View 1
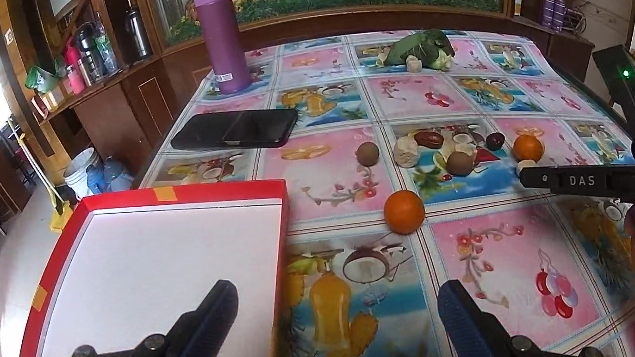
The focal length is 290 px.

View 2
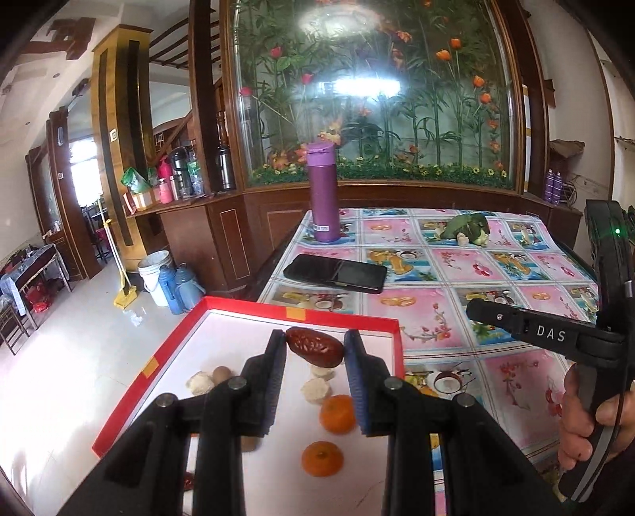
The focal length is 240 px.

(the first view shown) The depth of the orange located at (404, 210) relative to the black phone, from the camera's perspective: closer.
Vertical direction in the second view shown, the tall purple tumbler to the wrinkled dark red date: down.
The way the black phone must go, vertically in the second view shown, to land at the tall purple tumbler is up.
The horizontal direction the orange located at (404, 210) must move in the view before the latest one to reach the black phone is left.
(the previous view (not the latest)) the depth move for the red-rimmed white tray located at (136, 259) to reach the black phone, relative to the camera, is farther
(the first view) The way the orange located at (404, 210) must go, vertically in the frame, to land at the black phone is up.
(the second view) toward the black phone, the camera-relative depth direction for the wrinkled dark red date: farther
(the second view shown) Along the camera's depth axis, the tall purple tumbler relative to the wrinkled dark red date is farther.
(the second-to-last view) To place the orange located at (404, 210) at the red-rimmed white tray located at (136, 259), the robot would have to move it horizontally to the left in the image.
